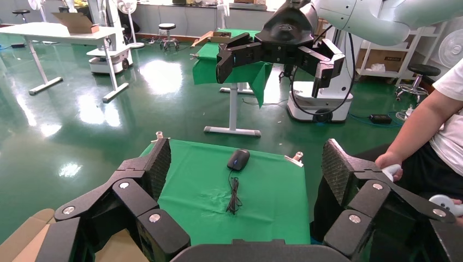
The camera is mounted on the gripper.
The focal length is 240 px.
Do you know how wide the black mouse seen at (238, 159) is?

Close to 6.1cm.

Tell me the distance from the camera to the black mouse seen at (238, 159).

Maybe 81.7cm.

